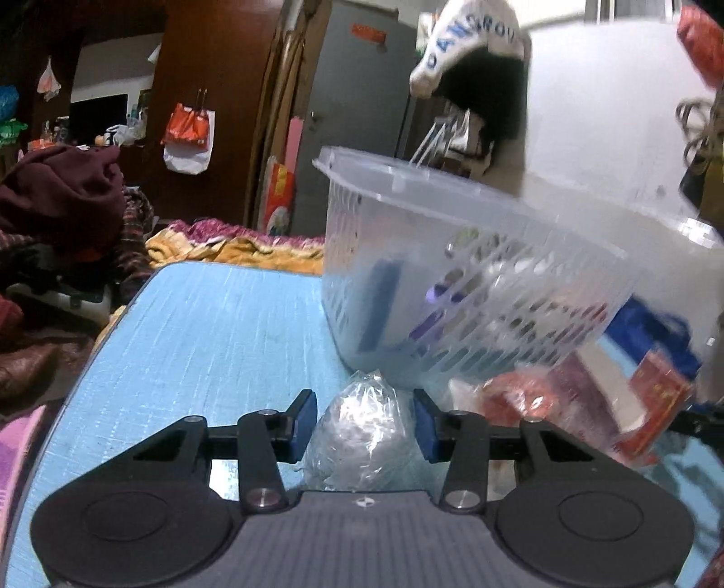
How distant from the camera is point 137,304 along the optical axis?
0.746 ft

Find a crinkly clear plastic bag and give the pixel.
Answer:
[362, 429]

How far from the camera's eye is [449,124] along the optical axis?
151.3cm

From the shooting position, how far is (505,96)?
1.02 metres

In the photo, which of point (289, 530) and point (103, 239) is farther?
point (103, 239)

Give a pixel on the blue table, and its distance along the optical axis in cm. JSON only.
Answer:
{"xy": [204, 325], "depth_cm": 22.7}

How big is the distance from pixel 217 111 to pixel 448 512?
94.27 inches

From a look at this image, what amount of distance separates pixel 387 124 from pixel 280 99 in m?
0.86

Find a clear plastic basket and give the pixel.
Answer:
(475, 253)

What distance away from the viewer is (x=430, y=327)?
0.19m

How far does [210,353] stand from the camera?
204mm

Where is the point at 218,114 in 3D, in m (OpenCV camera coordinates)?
(-0.934, -1.350, 1.752)

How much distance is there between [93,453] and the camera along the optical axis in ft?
0.38

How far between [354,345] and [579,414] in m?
0.14

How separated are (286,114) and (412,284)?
2.58 m

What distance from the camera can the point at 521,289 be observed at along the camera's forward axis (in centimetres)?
18.8

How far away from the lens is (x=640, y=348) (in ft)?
1.75

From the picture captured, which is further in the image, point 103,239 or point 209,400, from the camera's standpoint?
point 103,239

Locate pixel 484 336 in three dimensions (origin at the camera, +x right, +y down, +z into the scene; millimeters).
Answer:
(80, 10, 209)

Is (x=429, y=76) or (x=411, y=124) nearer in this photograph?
(x=429, y=76)
